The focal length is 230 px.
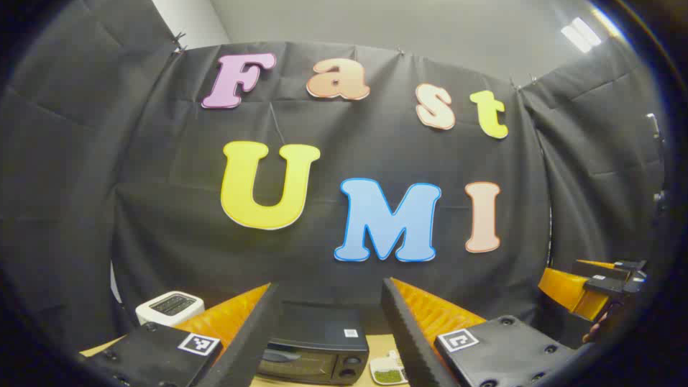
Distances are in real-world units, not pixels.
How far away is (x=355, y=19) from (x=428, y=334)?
2.277 m

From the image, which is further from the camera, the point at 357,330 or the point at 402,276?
the point at 402,276

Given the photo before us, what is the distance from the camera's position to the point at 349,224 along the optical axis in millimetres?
750

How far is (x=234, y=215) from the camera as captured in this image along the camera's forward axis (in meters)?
0.708

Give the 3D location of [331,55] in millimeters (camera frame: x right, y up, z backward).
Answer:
(-42, 705, -860)

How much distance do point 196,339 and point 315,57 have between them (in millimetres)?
1097

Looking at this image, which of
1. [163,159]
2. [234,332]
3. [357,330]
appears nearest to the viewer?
[234,332]

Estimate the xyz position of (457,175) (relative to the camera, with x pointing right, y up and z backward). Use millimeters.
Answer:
(448, 76, -825)

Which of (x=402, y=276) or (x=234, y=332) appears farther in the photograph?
(x=402, y=276)

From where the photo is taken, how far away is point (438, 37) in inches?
59.38

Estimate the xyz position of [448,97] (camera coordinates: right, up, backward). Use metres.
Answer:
(0.482, 0.479, -0.875)

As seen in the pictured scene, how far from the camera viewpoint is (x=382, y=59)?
0.869m

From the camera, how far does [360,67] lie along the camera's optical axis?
0.849 metres

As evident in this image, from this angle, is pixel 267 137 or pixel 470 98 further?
pixel 470 98

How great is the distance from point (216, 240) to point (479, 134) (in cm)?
116.3

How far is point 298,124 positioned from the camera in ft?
2.613

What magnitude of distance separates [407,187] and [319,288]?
0.501 metres

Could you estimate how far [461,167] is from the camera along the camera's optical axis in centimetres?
83.1

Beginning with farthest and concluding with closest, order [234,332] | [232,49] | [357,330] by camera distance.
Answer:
[232,49], [357,330], [234,332]

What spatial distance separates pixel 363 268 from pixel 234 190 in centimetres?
53.1

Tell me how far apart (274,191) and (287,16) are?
1960mm

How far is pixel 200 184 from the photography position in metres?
0.711

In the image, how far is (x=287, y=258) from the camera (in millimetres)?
719
